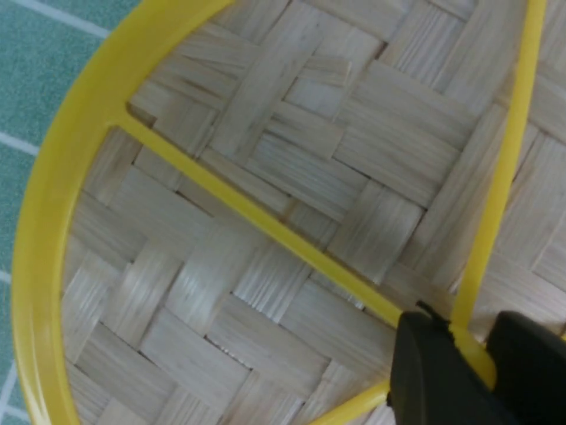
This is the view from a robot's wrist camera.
Estimate the distance from the camera to the surface at 367,178. Answer in a sentence.

I'd say 137 millimetres.

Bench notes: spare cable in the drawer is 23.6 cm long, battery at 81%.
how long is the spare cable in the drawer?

The spare cable is 23.6 cm long.

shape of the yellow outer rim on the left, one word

Curved

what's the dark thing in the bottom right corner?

black gripper fingers

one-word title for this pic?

Weave

